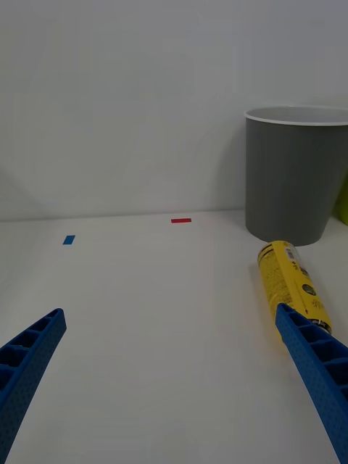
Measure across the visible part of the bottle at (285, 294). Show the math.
True span ≈ 6.1 cm
Edges: (268, 303), (311, 282)
Span in the image = sqrt((311 - 268)^2 + (303 - 282)^2) = 48 px
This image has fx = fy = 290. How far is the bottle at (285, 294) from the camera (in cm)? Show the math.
Distance from the camera = focal length * true span / span in the image = 290 * 6.1 / 48 = 36.9 cm
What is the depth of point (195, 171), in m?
0.646
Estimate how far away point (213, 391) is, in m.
0.309
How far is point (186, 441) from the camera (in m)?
0.270
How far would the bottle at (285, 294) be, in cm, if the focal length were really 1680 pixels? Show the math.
Distance from the camera = focal length * true span / span in the image = 1680 * 6.1 / 48 = 213.5 cm
